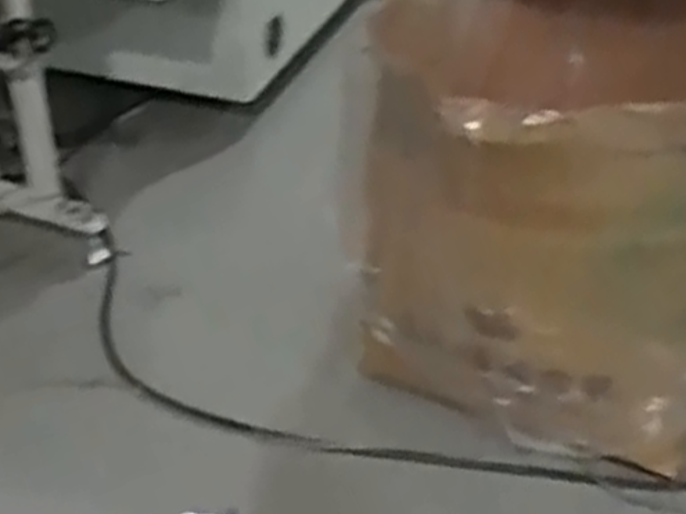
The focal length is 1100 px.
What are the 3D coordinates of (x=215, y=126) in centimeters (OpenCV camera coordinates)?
(-32.8, -33.6, 286.2)

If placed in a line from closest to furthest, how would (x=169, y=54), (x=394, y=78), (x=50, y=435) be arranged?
(x=394, y=78)
(x=50, y=435)
(x=169, y=54)

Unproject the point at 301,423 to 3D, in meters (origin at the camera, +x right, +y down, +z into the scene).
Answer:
(-0.074, 0.296, 1.957)

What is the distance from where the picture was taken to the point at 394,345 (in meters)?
1.821

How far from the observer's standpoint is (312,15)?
2797 millimetres

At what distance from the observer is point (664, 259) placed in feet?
5.008

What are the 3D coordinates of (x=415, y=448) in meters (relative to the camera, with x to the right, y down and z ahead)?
(0.125, 0.333, 1.902)

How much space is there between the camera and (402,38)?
1684mm

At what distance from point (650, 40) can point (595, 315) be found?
2.131 feet

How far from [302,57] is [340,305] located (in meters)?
1.087

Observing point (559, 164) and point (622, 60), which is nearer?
point (559, 164)

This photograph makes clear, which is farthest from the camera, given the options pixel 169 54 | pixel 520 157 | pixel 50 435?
pixel 169 54

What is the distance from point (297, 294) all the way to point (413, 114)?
477mm

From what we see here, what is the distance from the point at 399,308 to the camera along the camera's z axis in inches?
69.49

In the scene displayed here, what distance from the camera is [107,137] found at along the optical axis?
2828mm

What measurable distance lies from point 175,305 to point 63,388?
0.283 meters

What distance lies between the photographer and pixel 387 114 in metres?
1.742

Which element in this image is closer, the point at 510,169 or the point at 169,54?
the point at 510,169

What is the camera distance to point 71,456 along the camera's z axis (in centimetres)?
191.6

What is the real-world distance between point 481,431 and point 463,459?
0.208 ft

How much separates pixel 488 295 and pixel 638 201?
10.21 inches

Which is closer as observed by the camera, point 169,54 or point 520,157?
point 520,157

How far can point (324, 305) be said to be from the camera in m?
2.005
